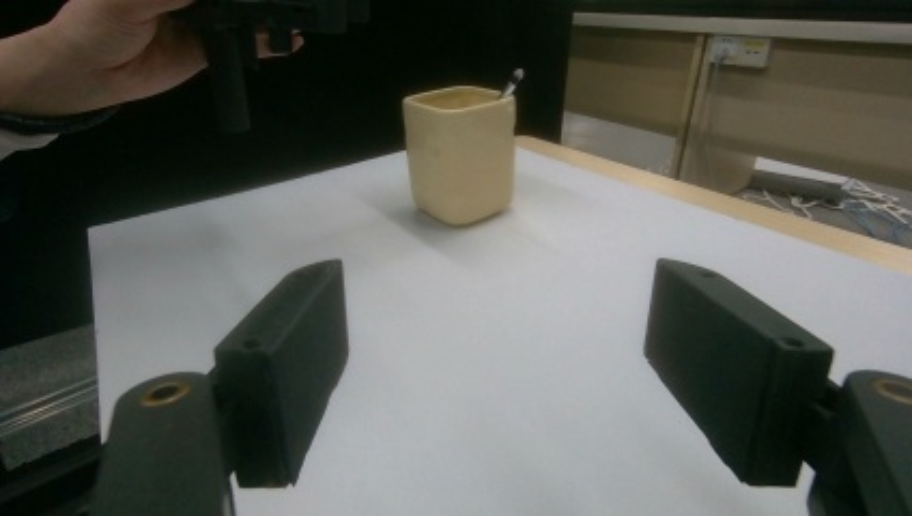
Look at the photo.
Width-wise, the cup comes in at 9.8 centimetres.
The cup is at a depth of 38.8 centimetres.
